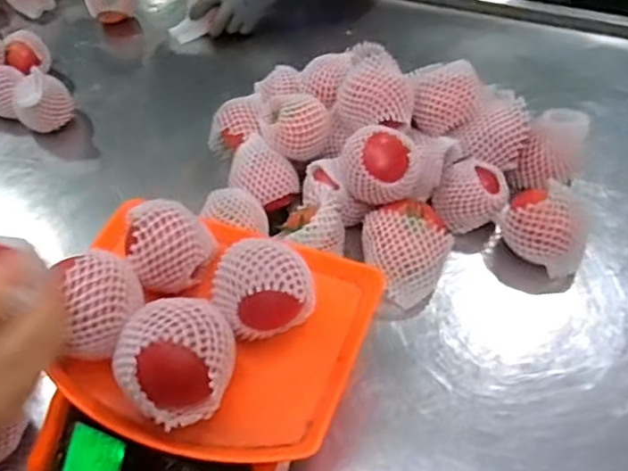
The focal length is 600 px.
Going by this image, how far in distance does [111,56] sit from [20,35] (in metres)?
0.14

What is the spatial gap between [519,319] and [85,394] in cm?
44.9

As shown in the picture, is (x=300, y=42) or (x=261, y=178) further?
(x=300, y=42)

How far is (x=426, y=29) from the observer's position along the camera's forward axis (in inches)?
36.56

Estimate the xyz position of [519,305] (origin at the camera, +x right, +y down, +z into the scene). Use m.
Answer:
(0.224, 0.077, 0.675)

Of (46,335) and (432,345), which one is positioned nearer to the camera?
(46,335)

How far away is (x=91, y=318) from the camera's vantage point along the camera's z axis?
0.47m

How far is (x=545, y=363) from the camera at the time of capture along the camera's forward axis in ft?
2.07

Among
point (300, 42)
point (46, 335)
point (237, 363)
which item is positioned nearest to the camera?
point (46, 335)

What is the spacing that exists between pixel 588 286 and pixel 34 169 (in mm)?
739

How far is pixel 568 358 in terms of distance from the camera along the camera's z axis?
0.64m

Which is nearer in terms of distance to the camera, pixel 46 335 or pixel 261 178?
pixel 46 335

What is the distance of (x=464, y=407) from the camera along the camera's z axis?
608 millimetres

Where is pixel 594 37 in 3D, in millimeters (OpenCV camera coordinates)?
(420, -297, 940)

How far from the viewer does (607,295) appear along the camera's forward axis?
67.4cm

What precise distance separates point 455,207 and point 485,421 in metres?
0.25

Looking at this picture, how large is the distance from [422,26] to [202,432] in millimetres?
719

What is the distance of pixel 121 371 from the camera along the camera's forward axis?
43.9 centimetres

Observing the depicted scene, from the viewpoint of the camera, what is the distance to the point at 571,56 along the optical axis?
94.0 cm

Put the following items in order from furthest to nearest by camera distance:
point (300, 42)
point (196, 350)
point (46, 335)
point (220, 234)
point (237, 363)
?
point (300, 42) > point (220, 234) > point (237, 363) > point (196, 350) > point (46, 335)

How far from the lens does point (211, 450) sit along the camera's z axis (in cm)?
46.9

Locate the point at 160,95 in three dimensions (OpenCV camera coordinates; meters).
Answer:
(-0.239, -0.218, 0.916)

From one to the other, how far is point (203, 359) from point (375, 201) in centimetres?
29.9
